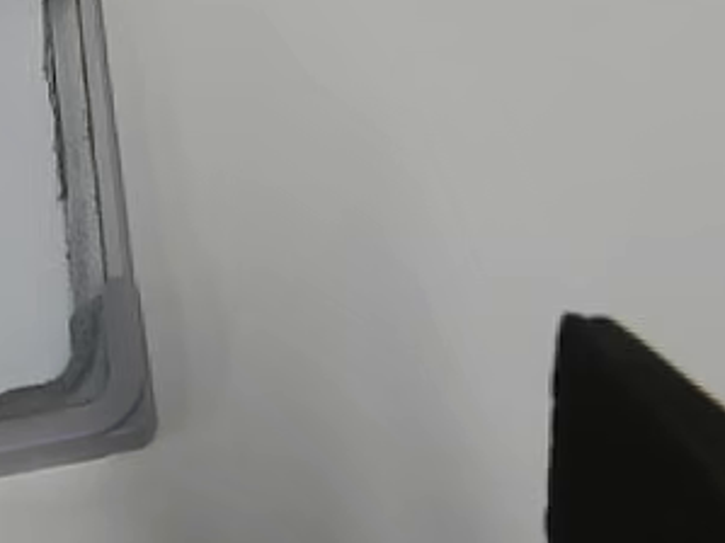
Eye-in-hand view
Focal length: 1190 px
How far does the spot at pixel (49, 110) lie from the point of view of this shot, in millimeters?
382 millimeters
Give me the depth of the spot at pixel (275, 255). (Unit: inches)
14.6 inches
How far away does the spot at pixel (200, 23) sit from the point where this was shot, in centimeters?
41.5 centimeters
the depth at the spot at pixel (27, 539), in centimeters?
32.1 centimeters
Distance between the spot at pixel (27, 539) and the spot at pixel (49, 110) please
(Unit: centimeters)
13.9 centimeters
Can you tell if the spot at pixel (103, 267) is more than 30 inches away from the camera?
no
